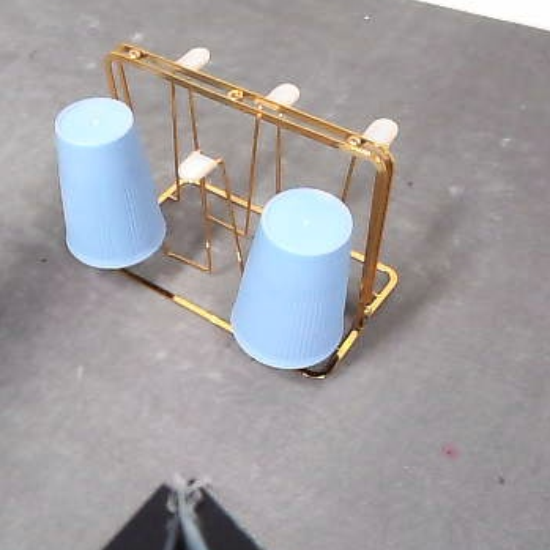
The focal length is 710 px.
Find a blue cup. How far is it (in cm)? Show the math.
Pixel: (114, 216)
Opposite edges: (100, 98), (119, 267)
Size in the image = sqrt((119 - 100)**2 + (267 - 98)**2) = 170 px
True size ~ 12.3 cm
Depth = focal length * true size / size in the image = 710 * 12.3 / 170 = 51.4 cm
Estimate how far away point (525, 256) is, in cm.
58.9
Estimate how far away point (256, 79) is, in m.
0.749
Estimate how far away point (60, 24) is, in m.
0.832
